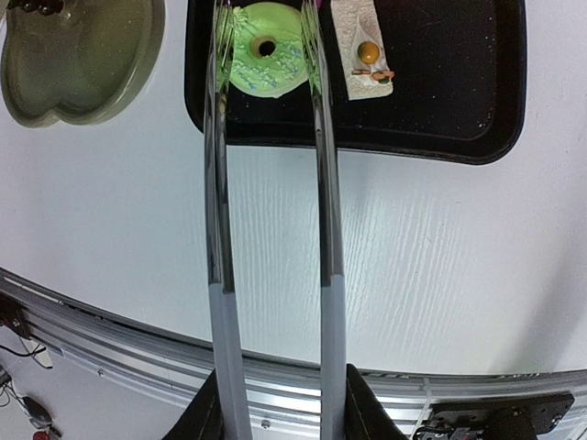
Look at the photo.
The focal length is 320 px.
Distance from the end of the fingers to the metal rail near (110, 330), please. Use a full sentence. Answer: Measured at the fingertips, my distance to the metal rail near (110, 330) is 33.9 cm.
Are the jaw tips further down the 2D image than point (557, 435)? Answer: No.
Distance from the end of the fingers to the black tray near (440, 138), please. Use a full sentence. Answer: Measured at the fingertips, my distance to the black tray near (440, 138) is 18.9 cm.
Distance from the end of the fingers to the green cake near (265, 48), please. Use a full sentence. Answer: Measured at the fingertips, my distance to the green cake near (265, 48) is 19.0 cm.
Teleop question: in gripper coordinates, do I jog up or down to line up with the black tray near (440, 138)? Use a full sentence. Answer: In the gripper's frame, the vertical direction toward the black tray near (440, 138) is up.
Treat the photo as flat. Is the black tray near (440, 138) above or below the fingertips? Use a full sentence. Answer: The black tray near (440, 138) appears above the fingertips in the photo.
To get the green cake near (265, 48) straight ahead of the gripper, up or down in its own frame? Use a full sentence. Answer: To aim directly at the green cake near (265, 48), the end effector must shift, in its own frame, up.
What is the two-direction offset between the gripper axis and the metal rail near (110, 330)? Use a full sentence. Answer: In the gripper frame, pointing the fingers straight at the metal rail near (110, 330) calls for a shift of 21.8 cm left and 18.5 cm down.
